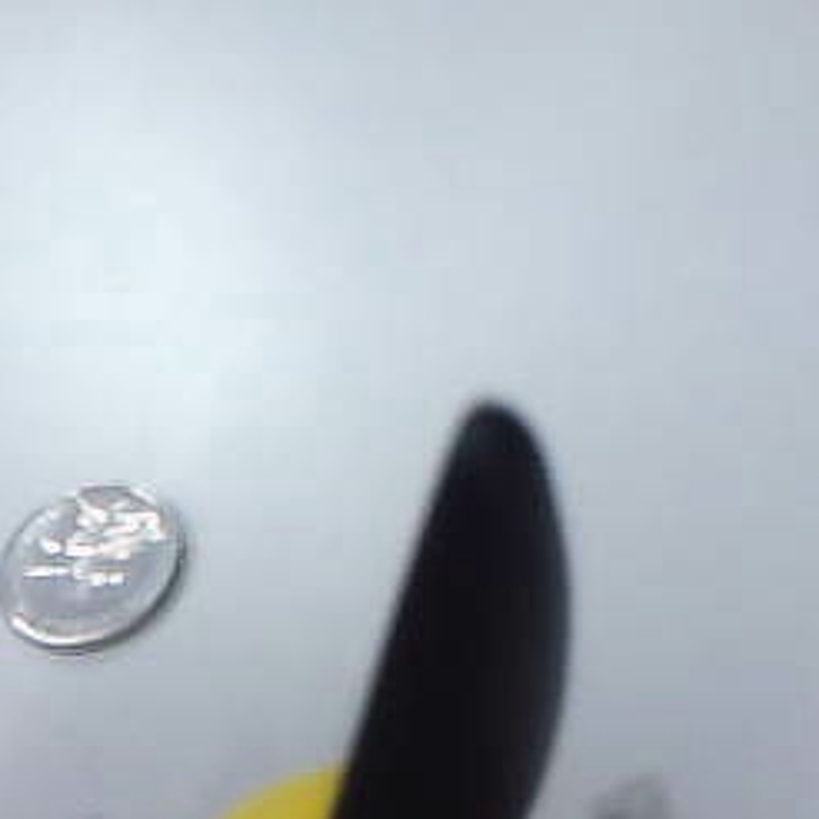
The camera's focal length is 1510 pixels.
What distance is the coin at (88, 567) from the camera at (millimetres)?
Approximately 150 millimetres.
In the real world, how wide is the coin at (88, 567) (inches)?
Looks like 0.7 inches.
